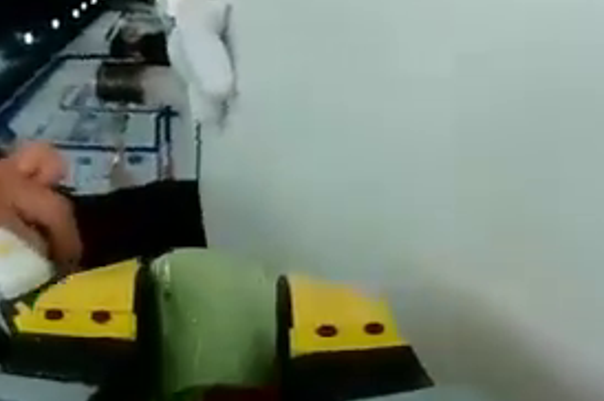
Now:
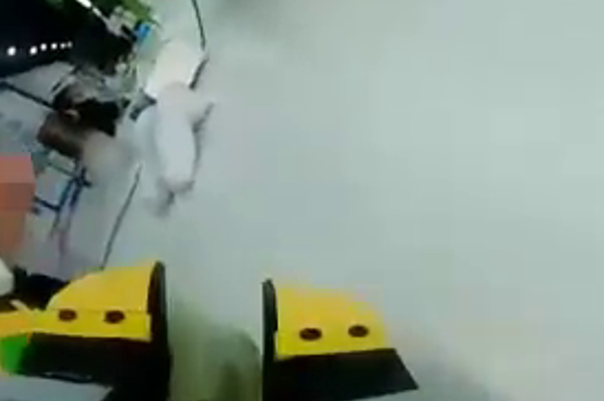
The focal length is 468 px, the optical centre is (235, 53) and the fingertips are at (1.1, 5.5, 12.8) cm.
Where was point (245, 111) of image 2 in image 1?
[258, 4]
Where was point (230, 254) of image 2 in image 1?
[276, 160]
